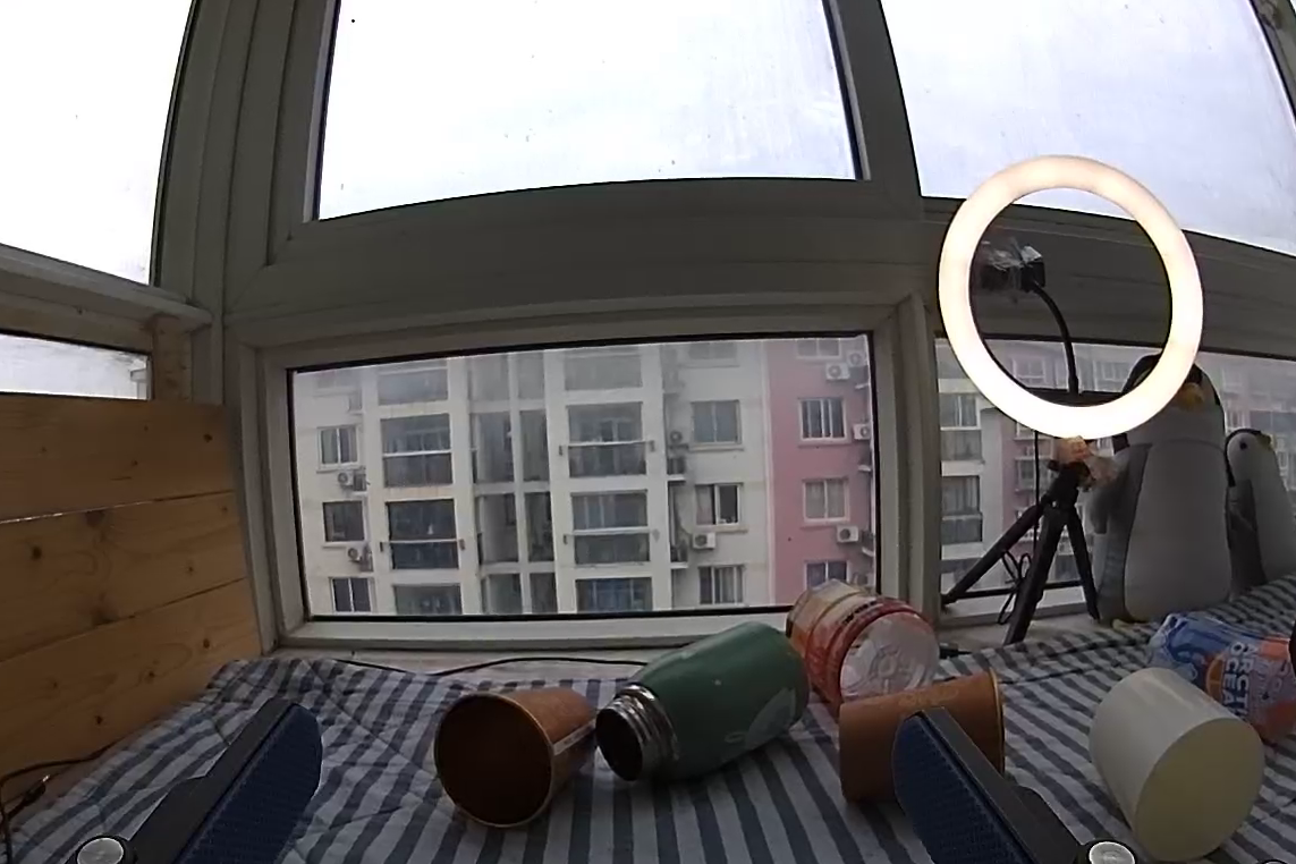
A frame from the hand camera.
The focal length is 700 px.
Question: To pick up the green flask, how wide is it across? Answer in inches. Digits only.
Answer: 2.8

Question: The green flask near (714, 700) from the wooden board near (34, 583), distance? Answer in inches. Digits only.
Answer: 18.7

